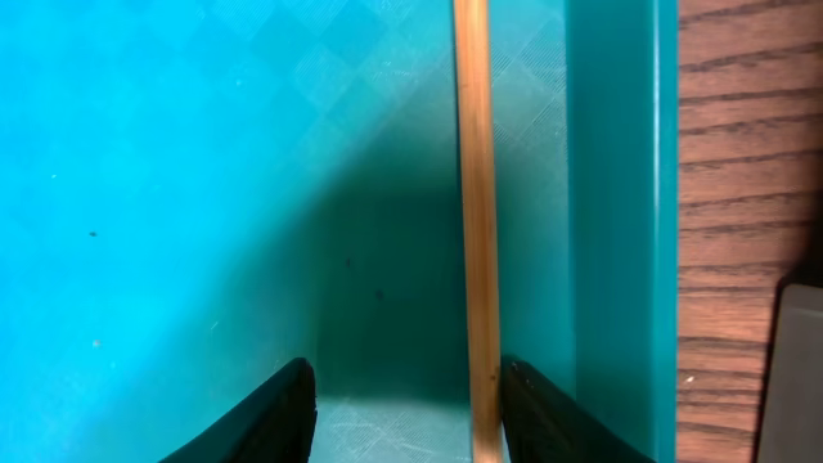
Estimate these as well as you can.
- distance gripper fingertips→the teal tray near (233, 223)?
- About 0.057 metres.
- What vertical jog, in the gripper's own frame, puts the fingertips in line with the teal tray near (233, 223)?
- Up: 0.029 metres.
